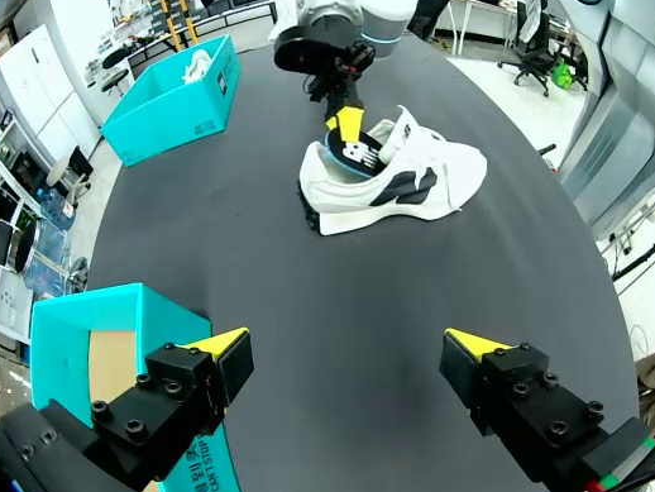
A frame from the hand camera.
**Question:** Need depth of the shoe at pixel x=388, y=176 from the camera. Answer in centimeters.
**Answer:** 30.6 cm

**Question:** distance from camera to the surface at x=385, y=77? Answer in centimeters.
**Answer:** 57.4 cm

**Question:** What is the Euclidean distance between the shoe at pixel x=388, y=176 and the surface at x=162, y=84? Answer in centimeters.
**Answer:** 85.7 cm

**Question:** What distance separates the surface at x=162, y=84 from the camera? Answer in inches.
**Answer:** 25.6 in

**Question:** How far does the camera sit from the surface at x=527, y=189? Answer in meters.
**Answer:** 0.372 m

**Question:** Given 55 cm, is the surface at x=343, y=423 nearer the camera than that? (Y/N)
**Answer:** Y

